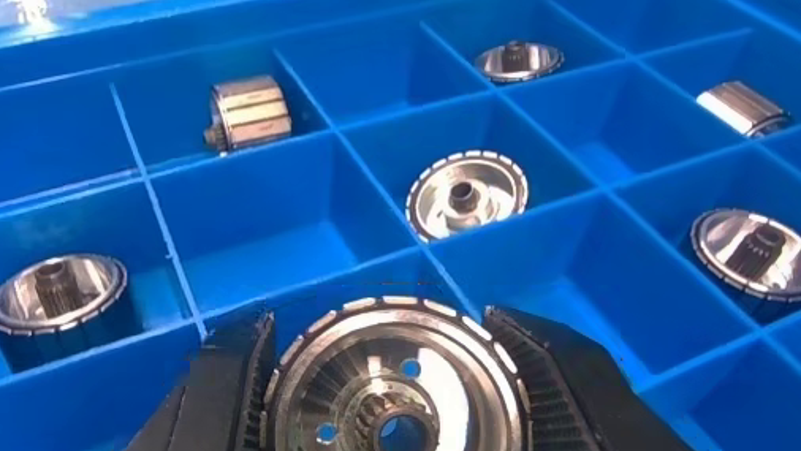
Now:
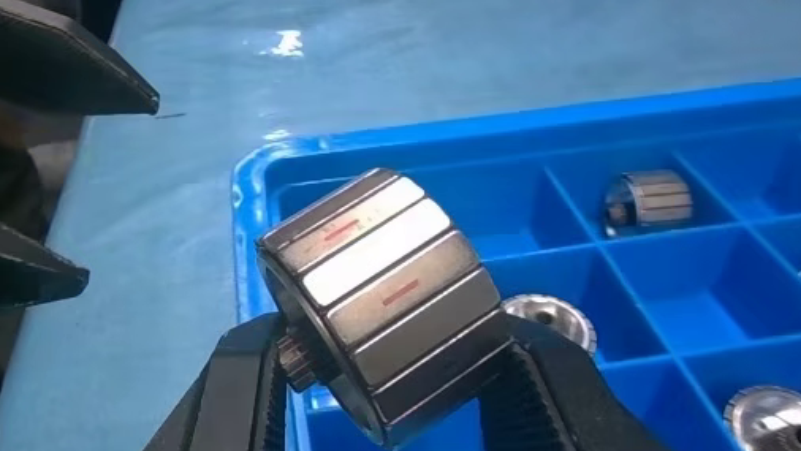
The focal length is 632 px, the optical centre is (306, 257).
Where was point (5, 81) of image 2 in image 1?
out of view
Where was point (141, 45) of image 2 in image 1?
out of view
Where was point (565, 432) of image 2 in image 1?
on the gripper
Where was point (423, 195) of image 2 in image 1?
moved
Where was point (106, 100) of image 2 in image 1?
out of view
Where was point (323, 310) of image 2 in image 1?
moved
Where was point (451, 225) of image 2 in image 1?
moved
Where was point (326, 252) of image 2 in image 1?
moved
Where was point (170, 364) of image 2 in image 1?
out of view
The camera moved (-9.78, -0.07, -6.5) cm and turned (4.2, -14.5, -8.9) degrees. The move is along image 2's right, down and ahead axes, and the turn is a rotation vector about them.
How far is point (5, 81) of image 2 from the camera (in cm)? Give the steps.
In image 1: out of view, so can't triangulate
Depth by eye ≈ 16.4 cm
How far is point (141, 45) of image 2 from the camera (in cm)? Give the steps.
In image 1: out of view, so can't triangulate
Depth by eye ≈ 49.3 cm
